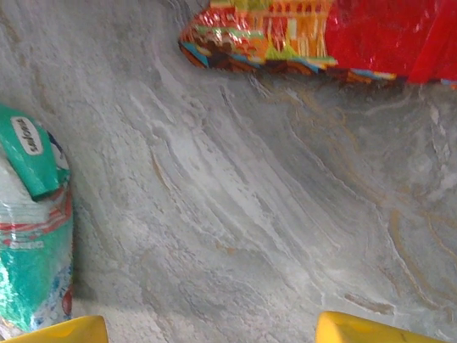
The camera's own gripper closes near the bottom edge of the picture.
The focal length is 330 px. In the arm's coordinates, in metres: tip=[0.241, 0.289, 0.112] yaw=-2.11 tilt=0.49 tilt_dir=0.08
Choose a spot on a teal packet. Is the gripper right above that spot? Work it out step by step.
Teal packet: at (8, 229)
Where the gripper would land: (261, 259)
Error right in the picture ≈ -0.122 m
Error up in the picture ≈ 0.021 m
Picture right, in the arm's axes = (cos(yaw), sin(yaw)) = (cos(-2.11), sin(-2.11)) = (-0.513, -0.858)
Picture up, in the arm's axes = (-sin(yaw), cos(yaw)) = (0.858, -0.513)
Move = error right × picture right + error up × picture up = -0.122 × (-0.513, -0.858) + 0.021 × (0.858, -0.513) = (0.081, 0.094) m
New position = tip + move = (0.241, 0.289) + (0.081, 0.094) = (0.322, 0.383) m
Distance to move = √(0.081² + 0.094²) = 0.124 m
Lined up (within 0.02 m)? 0.124 ≥ 0.02, so no
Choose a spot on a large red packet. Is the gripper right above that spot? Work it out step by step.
Large red packet: at (410, 38)
Where the gripper would land: (261, 259)
Error right in the picture ≈ 0.063 m
Error up in the picture ≈ 0.094 m
Picture right, in the arm's axes = (cos(yaw), sin(yaw)) = (cos(-2.11), sin(-2.11)) = (-0.513, -0.858)
Picture up, in the arm's axes = (-sin(yaw), cos(yaw)) = (0.858, -0.513)
Move = error right × picture right + error up × picture up = 0.063 × (-0.513, -0.858) + 0.094 × (0.858, -0.513) = (0.048, -0.102) m
New position = tip + move = (0.241, 0.289) + (0.048, -0.102) = (0.289, 0.187) m
Distance to move = √(0.048² + (-0.102)²) = 0.113 m
Lined up (within 0.02 m)? 0.113 ≥ 0.02, so no
